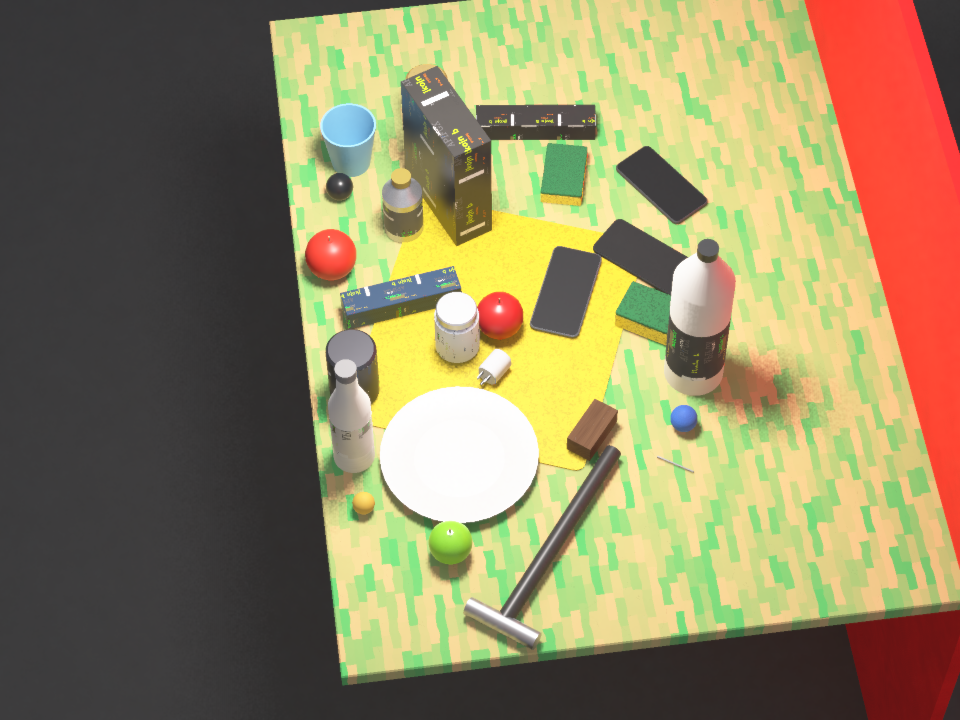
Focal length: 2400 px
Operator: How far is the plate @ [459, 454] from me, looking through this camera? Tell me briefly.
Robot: Looking through the camera, the plate @ [459, 454] is about 3.48 m away.
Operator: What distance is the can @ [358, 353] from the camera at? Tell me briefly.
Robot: The can @ [358, 353] sits 3.45 m from the camera.
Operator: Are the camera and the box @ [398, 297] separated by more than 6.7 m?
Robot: no
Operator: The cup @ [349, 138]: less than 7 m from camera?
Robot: yes
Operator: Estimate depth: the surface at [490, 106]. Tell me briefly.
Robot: The surface at [490, 106] appears at a camera distance of 3.79 m.
